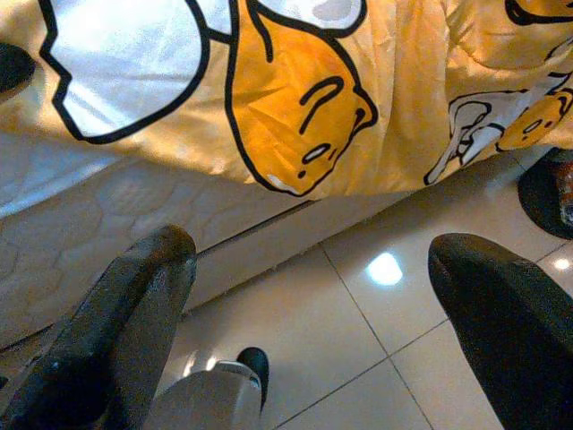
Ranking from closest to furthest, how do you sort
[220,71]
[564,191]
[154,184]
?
[220,71]
[154,184]
[564,191]

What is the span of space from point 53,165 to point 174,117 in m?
0.083

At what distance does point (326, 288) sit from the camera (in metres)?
0.695

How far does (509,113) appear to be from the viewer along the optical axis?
0.510m

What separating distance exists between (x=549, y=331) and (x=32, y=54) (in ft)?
0.819

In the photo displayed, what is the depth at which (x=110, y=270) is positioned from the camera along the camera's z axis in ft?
0.238

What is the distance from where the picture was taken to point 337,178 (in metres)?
0.376

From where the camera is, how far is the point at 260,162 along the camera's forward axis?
0.975 feet

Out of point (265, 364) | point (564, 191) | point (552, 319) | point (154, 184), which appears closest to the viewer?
point (552, 319)

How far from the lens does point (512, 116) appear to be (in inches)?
20.49

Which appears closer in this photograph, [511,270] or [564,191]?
[511,270]

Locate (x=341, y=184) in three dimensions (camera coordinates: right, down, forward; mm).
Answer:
(59, -28, 390)

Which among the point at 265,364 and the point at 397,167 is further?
the point at 265,364

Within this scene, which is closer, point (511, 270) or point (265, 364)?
point (511, 270)

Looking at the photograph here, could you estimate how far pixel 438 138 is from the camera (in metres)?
0.416

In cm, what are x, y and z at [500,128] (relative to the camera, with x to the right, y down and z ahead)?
(31.9, -12.2, 53.6)

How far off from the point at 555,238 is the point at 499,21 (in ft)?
2.192

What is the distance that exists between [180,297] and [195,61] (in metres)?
0.184

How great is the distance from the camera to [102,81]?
0.211 m

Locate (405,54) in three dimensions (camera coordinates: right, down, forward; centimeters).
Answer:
(9.6, -12.7, 29.3)

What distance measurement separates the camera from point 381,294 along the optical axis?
70.1 cm

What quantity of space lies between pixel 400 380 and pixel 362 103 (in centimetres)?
54.2

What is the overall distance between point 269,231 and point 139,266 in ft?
1.477
